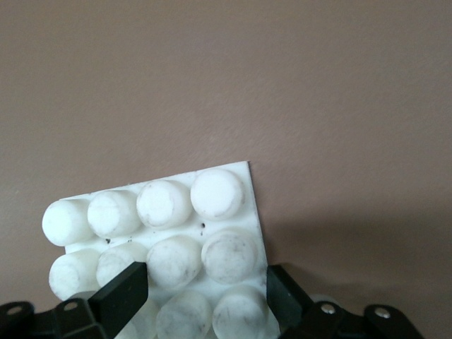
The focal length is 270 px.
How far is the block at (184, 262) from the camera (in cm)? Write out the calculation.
Physical span ≈ 13.2 cm
Edges: (51, 287), (264, 248)
Span in pixels = √((264 - 51)² + (287 - 248)²) = 217 px
Distance = focal length · physical span / span in pixels = 270 · 13.2 / 217 = 16.4 cm
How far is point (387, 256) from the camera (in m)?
0.148
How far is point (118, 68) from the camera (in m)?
0.198
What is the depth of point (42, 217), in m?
0.207
